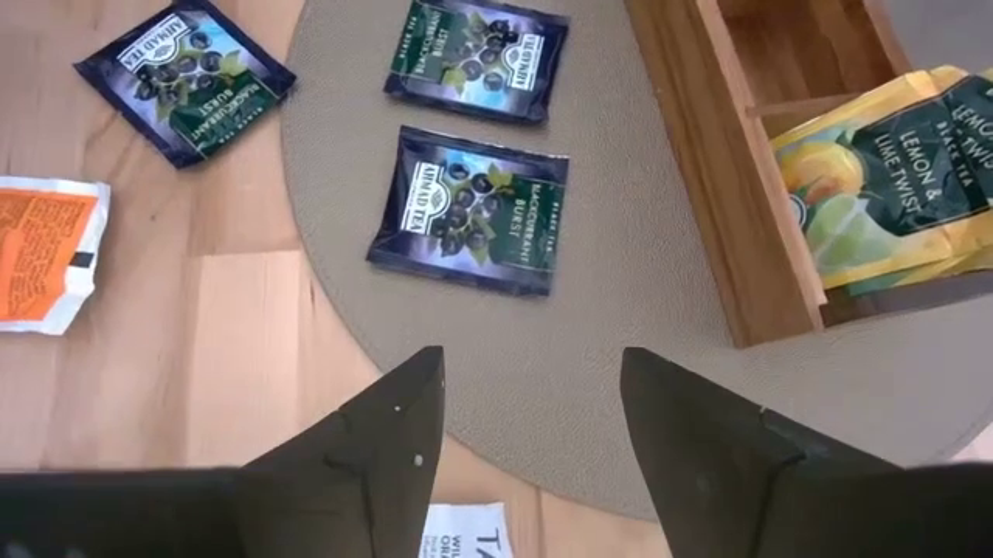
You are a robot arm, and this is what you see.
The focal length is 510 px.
Robot, is the wooden tray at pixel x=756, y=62 under 20 inches from your finger tips?
(1) No (2) Yes
2
Robot, is the yellow-green tea packet at pixel x=888, y=196 under 10 inches from your finger tips?
(1) Yes (2) No
1
Robot, is the dark blackcurrant packet at pixel x=183, y=75 under 6 inches from your finger tips?
(1) No (2) Yes
1
